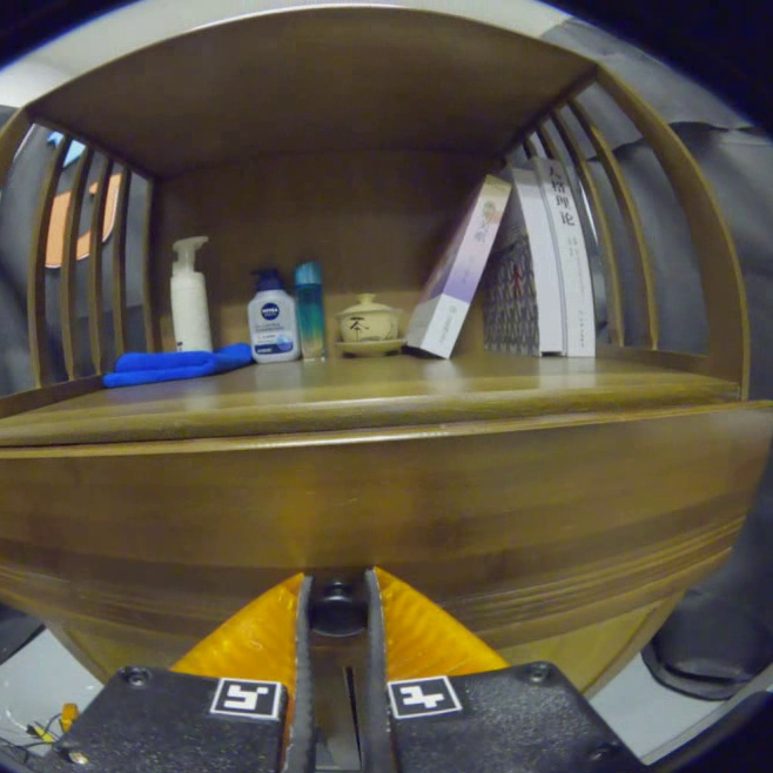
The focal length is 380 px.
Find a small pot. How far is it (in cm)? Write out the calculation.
Position in the image: (367, 321)
Edges: (337, 318), (400, 318)
Size in pixels = 400 - 337 = 63 px
Physical size: about 7.1 cm
Distance = focal length * physical size / size in pixels = 380 * 7.1 / 63 = 42.8 cm
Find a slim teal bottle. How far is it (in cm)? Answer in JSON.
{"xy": [304, 277], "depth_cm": 43.2}
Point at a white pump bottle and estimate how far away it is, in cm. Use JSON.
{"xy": [189, 289], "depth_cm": 40.8}
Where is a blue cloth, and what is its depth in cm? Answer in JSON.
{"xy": [142, 368], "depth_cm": 35.6}
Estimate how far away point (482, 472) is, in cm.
14.0
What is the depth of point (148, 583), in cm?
16.5
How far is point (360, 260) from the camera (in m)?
0.462
